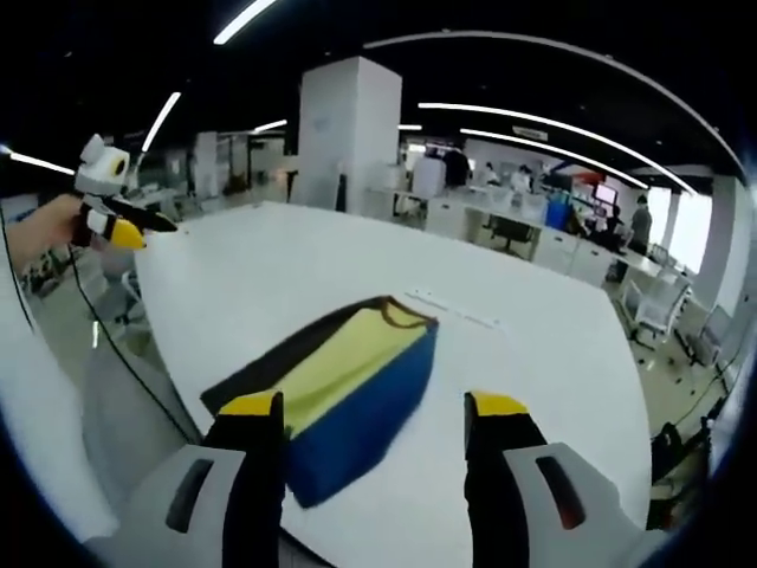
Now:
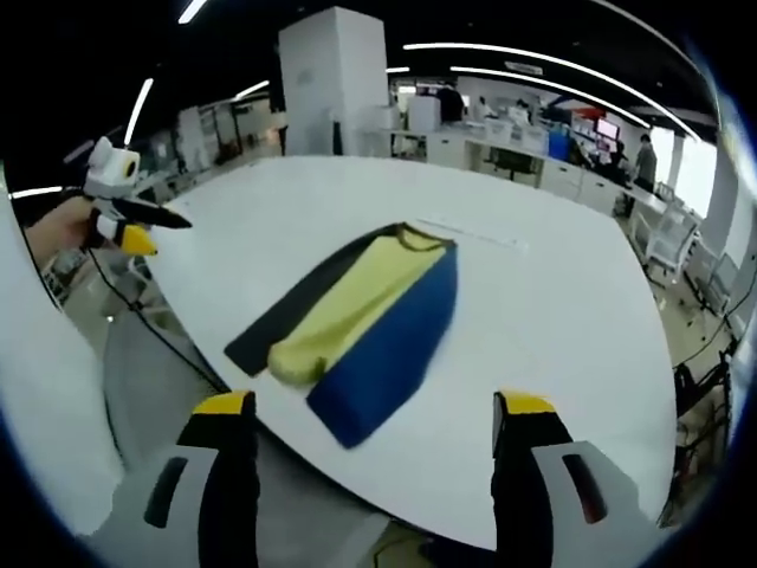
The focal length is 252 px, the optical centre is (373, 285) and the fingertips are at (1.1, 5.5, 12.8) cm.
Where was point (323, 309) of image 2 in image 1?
[297, 377]
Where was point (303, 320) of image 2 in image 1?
[277, 383]
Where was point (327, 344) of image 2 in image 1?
[296, 412]
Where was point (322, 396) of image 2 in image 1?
[286, 459]
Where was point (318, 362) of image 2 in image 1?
[286, 429]
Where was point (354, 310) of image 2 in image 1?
[326, 382]
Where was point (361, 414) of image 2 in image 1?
[322, 479]
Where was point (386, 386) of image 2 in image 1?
[349, 455]
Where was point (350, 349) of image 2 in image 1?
[318, 421]
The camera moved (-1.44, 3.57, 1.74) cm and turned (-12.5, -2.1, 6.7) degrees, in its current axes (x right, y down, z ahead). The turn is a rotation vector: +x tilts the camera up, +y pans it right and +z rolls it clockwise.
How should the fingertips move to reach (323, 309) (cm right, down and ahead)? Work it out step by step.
Same point in image 1: (297, 377)
Lens distortion: too large to triangulate
Estimated depth ≈ 37.5 cm
Right of the camera ≈ -7.6 cm
Down from the camera ≈ 3.7 cm
From the fingertips = (right, down, depth) - fingertips = (-7.6, 3.7, 37.5) - (1.1, 5.5, 12.8) = (-8.7, -1.8, 24.7) cm
Between the fingers? no
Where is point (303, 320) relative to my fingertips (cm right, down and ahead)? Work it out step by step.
Same point in image 1: (277, 383)
Lens distortion: too large to triangulate
Estimated depth ≈ 36.1 cm
Right of the camera ≈ -10.5 cm
Down from the camera ≈ 5.2 cm
From the fingertips = (right, down, depth) - fingertips = (-10.5, 5.2, 36.1) - (1.1, 5.5, 12.8) = (-11.6, -0.3, 23.3) cm
Between the fingers? no
